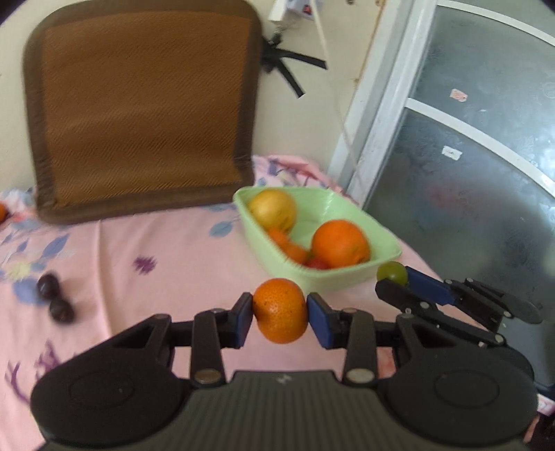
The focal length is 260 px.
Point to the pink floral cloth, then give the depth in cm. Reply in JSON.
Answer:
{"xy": [156, 250], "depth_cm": 26.6}

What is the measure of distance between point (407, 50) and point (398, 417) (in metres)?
0.637

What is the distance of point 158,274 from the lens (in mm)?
240

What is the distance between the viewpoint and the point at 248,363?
0.190 meters

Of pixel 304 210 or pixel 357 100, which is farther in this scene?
pixel 357 100

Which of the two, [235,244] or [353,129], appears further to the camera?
[353,129]

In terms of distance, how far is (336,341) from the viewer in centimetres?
10.1

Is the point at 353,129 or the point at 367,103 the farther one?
the point at 353,129

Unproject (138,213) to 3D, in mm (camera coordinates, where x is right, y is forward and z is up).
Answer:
(-204, 322, 36)

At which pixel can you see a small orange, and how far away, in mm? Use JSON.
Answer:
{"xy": [280, 310], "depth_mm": 133}

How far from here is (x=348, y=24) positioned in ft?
1.318

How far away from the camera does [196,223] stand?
33.0 centimetres

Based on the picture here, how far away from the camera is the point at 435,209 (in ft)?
1.495

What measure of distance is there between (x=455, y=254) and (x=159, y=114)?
0.586 m

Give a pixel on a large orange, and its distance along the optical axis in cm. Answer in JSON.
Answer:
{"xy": [340, 243], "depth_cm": 26.0}

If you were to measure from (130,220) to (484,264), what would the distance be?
0.594m

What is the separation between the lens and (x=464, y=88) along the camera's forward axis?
0.342 meters

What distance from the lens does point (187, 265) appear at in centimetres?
26.3

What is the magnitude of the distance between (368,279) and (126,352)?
0.979 ft

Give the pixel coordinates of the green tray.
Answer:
(350, 277)

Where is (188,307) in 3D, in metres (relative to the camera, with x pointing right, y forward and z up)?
(-0.086, 0.219, -0.062)

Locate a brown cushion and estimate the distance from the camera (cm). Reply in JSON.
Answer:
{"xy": [145, 111], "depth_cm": 31.2}

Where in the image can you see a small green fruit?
[392, 272]
